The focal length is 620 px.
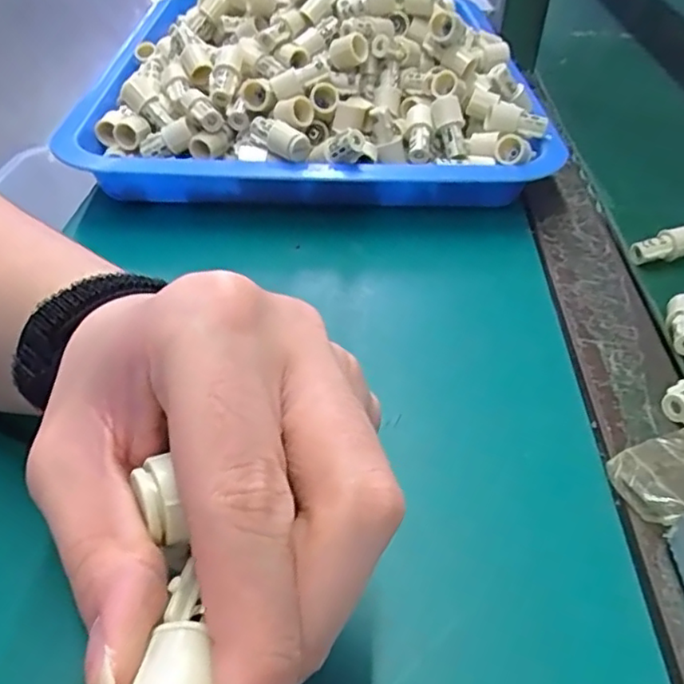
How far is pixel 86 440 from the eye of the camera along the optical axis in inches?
5.47

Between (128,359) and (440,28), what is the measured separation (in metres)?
0.384

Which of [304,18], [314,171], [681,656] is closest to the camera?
[681,656]

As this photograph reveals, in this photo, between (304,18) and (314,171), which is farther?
(304,18)

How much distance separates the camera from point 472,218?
1.394ft

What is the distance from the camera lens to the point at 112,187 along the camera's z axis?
1.369ft

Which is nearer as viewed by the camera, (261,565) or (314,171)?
(261,565)

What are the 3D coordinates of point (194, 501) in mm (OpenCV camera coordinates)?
(-26, 28, 108)

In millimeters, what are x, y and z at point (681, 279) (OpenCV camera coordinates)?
(220, -40, 404)

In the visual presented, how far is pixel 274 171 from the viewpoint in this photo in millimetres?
387

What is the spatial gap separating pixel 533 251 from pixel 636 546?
0.205 m

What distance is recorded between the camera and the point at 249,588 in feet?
0.339

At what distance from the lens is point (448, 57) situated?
444 millimetres

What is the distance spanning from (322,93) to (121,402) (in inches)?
12.96

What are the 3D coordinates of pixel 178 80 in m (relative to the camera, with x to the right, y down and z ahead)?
(-0.116, -0.185, 0.444)

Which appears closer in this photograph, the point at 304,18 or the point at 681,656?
the point at 681,656

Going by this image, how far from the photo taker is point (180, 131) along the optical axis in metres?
0.419

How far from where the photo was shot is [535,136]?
16.59 inches

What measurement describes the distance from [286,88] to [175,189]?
9.9 cm

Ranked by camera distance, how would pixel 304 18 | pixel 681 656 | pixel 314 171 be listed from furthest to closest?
pixel 304 18 > pixel 314 171 > pixel 681 656

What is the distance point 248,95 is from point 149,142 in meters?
0.076

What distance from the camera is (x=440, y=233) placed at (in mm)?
419

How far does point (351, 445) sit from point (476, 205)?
33.7 centimetres
